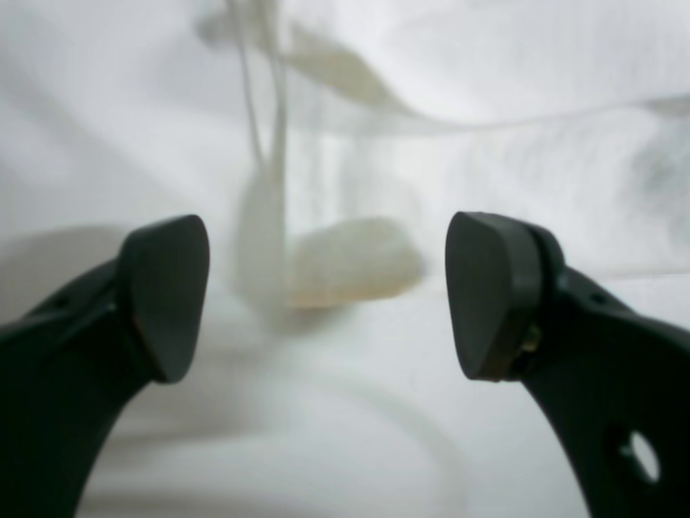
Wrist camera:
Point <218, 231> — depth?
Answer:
I'd say 6.0 inches.
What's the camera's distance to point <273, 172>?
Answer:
Its depth is about 5.7 inches.
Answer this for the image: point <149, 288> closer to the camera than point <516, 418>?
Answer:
yes
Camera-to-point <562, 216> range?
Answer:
It's roughly 5.4 inches from the lens.
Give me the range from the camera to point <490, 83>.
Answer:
About 5.2 inches from the camera.
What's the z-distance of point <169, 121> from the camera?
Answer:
About 5.8 inches from the camera.
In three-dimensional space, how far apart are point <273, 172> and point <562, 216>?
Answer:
Approximately 4.1 inches.
